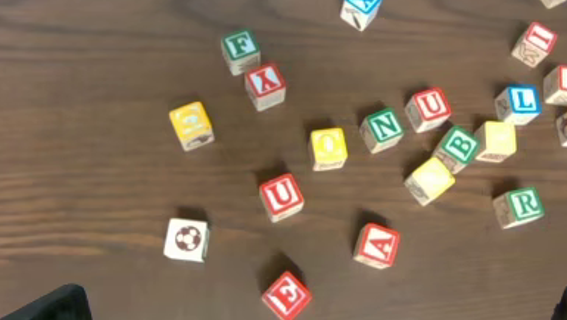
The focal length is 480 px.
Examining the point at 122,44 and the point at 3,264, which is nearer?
the point at 3,264

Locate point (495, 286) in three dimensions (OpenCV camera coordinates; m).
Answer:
(0.196, 0.117, 0.430)

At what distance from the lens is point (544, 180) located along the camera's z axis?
0.465 metres

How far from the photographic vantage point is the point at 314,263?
1.414ft

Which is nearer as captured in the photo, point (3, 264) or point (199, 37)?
point (3, 264)

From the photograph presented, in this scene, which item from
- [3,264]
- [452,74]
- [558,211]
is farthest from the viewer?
[452,74]

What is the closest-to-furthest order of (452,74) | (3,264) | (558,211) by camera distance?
(3,264) < (558,211) < (452,74)

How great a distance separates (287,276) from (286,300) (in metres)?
0.018

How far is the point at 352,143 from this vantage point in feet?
1.538

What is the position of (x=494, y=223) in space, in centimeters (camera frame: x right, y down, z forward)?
(20.3, 6.1, 44.9)

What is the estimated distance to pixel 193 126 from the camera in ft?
1.428

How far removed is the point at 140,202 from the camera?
44.2 centimetres

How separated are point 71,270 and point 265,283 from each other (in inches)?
6.49

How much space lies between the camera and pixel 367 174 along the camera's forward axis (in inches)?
18.09

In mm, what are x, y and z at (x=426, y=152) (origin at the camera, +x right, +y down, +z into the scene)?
(143, -7, 469)

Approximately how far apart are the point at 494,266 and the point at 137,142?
353 millimetres

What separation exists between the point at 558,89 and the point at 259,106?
0.999 ft

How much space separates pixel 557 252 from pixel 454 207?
10.8cm

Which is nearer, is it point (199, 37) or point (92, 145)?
point (92, 145)

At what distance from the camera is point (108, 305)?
41.4 centimetres

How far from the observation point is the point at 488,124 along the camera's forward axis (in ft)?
1.471

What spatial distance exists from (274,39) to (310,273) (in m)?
0.242

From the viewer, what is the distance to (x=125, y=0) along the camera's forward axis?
1.670 feet
